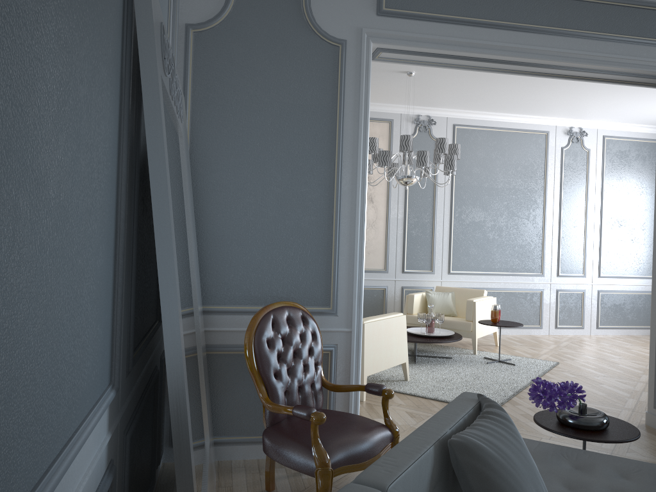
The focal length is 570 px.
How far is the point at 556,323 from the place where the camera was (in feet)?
23.7

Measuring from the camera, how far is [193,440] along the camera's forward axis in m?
1.76

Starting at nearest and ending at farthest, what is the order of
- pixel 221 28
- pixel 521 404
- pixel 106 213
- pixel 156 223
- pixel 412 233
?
pixel 106 213 → pixel 156 223 → pixel 221 28 → pixel 521 404 → pixel 412 233

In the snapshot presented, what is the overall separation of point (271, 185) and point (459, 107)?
4.46 meters

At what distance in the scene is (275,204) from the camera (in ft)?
9.56

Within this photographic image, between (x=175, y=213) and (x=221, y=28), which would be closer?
(x=175, y=213)

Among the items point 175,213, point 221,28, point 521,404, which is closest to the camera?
point 175,213

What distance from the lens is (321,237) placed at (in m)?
2.96

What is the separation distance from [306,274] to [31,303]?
221 centimetres

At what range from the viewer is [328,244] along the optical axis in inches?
117

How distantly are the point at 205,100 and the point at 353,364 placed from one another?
1551 millimetres

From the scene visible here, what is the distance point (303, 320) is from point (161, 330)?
0.67 meters

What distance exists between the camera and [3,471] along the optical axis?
675 mm

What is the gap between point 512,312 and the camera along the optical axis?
712 centimetres

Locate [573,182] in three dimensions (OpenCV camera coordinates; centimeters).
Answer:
(314, -69, 727)

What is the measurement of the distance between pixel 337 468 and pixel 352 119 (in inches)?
67.1

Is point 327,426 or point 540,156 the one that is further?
point 540,156

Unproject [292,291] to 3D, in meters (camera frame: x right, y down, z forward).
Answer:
(-0.18, 0.29, 2.93)

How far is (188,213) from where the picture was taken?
2.53 m

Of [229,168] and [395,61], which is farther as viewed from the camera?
[395,61]

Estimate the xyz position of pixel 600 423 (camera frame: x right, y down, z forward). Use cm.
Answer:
(111, 76, 231)

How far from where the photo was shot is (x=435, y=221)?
6917mm

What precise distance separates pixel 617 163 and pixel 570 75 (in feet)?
14.9
